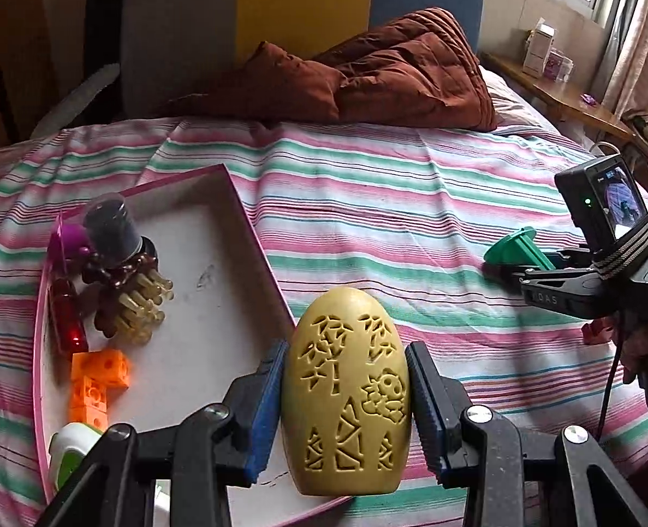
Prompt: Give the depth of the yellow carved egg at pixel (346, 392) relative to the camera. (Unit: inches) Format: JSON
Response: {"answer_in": 3.8}

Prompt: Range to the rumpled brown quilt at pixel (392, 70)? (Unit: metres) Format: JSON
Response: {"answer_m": 0.457}

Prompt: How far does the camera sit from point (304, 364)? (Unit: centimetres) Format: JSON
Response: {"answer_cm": 10.3}

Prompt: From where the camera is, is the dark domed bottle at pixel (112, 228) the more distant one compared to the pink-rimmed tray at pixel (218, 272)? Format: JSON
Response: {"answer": false}

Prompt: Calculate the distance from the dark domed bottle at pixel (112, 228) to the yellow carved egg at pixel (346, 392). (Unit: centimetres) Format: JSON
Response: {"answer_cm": 21.3}

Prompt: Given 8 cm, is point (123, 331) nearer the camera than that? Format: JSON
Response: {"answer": false}

